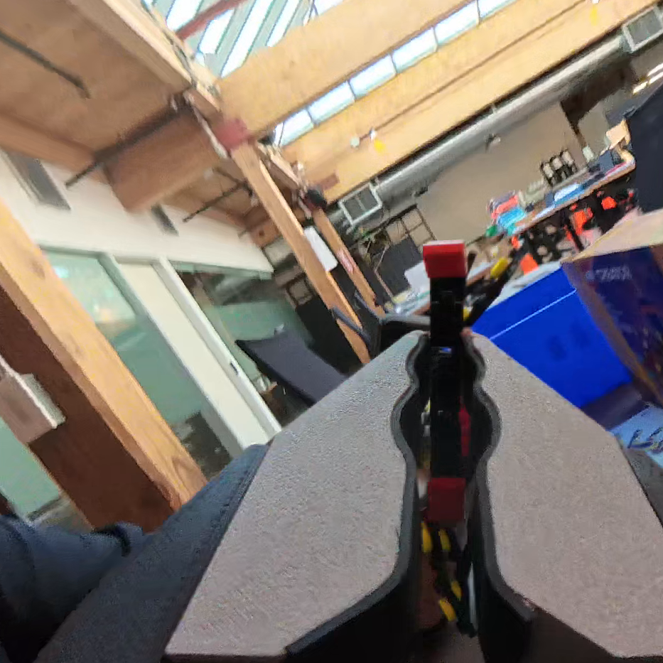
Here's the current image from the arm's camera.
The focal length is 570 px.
(1) Estimate how far from the lens the model at pixel (444, 418) is. Give it in meters.
Solution: About 0.137 m.
(2) Estimate how far from the lens the blue bin at pixel (547, 337) is. Give it in meters.
Solution: About 0.488 m.
(3) Estimate how far from the lens the red tile at pixel (443, 259) is. Give it in meters.
Solution: About 0.124 m.
(4) Estimate how far from the lens the spot at pixel (381, 340) is. Give it in meters.
Solution: About 0.373 m.
(5) Estimate how far from the lens the spot at pixel (278, 450) is. Give it in meters.
Solution: About 0.096 m.
(6) Estimate how far from the lens the spot at pixel (131, 593) is. Give it in meters.
Solution: About 0.074 m.
(7) Distance from camera: which is greater, the spot at pixel (257, 456) or the spot at pixel (129, 136)?
Solution: The spot at pixel (129, 136).
(8) How far away does the spot at pixel (499, 627) sit from the point where this was shot (meters)?
Solution: About 0.066 m.
